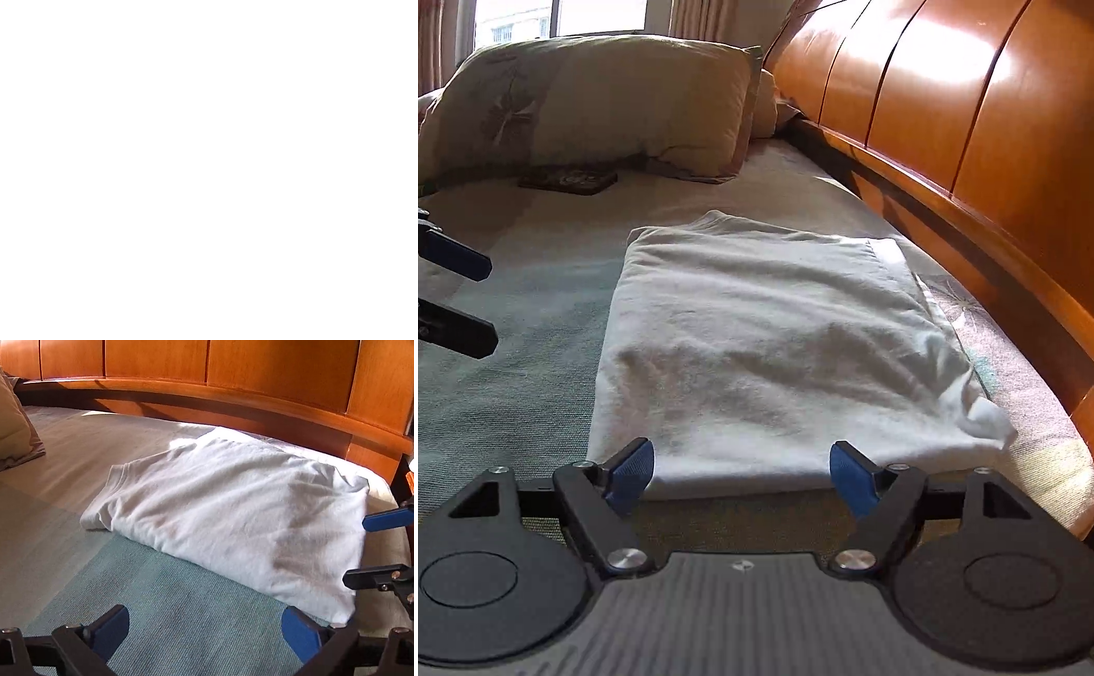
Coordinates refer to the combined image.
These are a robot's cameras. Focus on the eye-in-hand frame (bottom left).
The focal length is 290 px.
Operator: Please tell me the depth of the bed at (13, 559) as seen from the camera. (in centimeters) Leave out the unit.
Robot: 24.7
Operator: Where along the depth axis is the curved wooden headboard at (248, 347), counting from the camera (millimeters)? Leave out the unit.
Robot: 470
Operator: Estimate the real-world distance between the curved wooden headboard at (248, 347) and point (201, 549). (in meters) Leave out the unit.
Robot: 0.406
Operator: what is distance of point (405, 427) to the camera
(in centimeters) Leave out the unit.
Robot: 40.2
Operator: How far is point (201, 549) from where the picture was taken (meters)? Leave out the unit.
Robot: 0.244
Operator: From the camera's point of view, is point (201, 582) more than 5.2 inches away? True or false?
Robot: True
